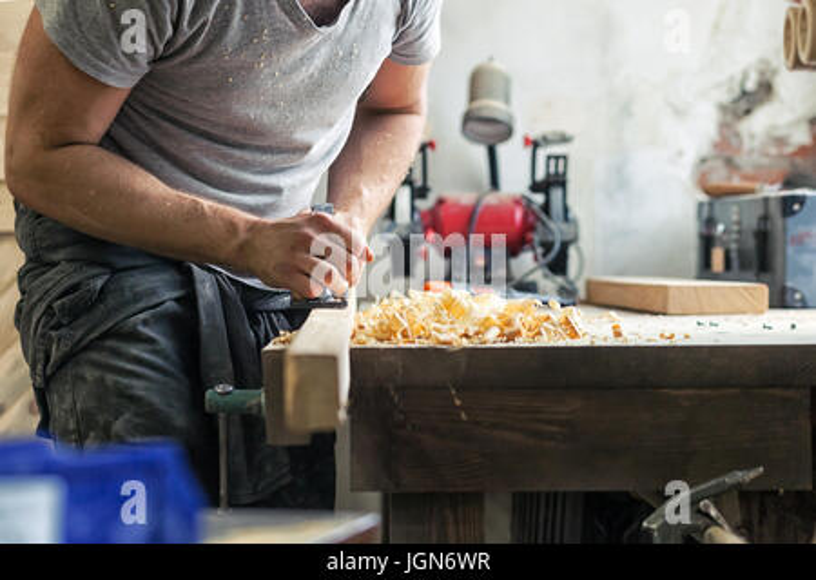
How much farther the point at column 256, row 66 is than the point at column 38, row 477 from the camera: 3.3 ft.
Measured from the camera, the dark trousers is 7.2 ft away.
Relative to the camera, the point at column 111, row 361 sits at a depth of 7.1 ft.
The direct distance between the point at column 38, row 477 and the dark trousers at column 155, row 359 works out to 3.2 ft.
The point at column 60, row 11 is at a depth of 6.7 ft.
